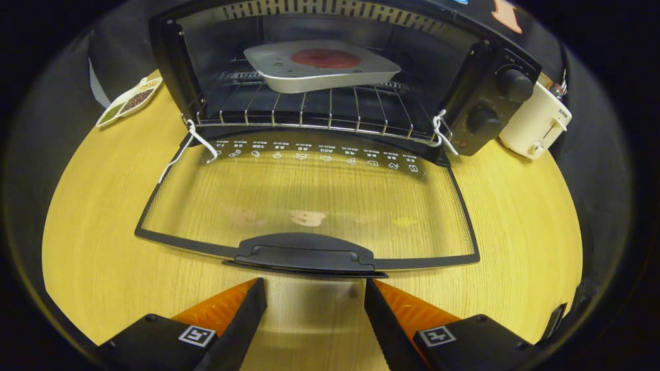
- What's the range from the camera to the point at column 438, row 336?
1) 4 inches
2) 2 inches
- 2
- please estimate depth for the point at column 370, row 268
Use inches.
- 5 inches.
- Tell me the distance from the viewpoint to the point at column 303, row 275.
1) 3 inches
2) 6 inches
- 2
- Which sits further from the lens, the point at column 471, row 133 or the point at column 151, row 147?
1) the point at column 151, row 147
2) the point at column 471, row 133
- 1
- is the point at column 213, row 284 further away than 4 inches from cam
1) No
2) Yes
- 2
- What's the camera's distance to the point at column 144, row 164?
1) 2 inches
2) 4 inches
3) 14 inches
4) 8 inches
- 4
